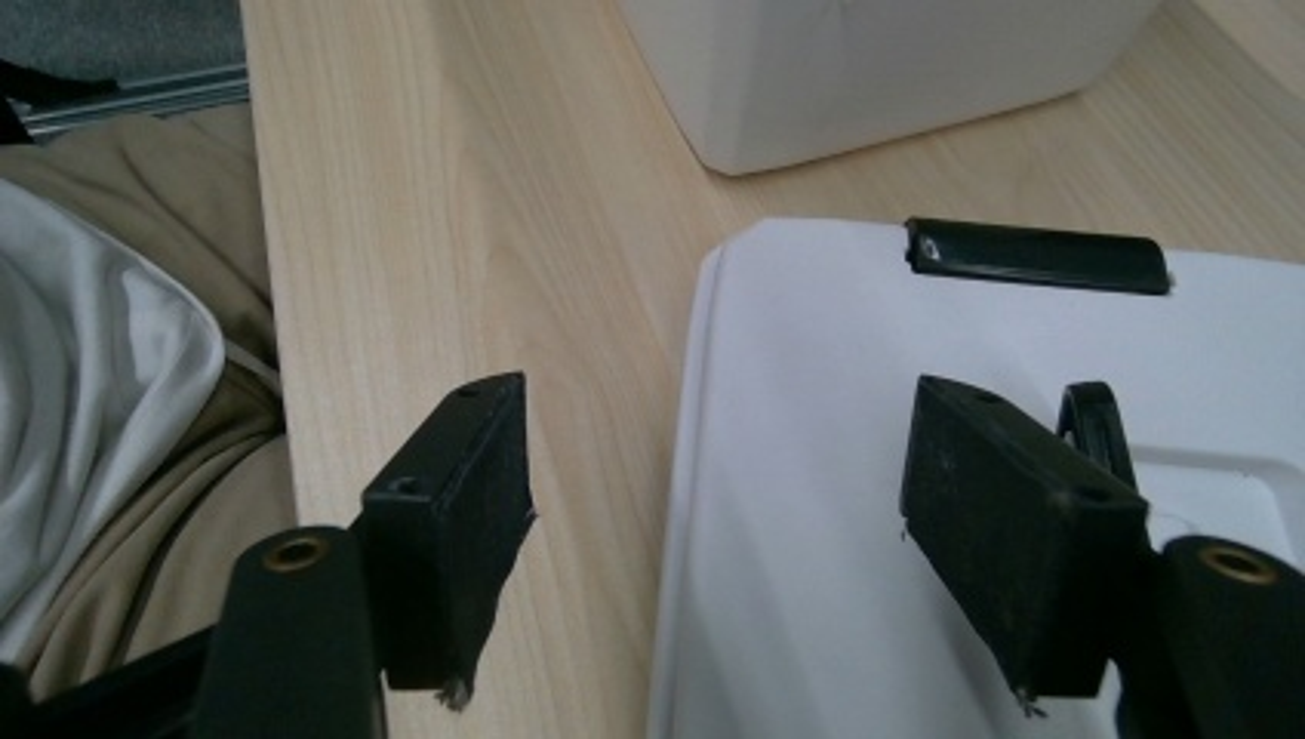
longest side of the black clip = 6.7 cm
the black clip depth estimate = 17.8 cm
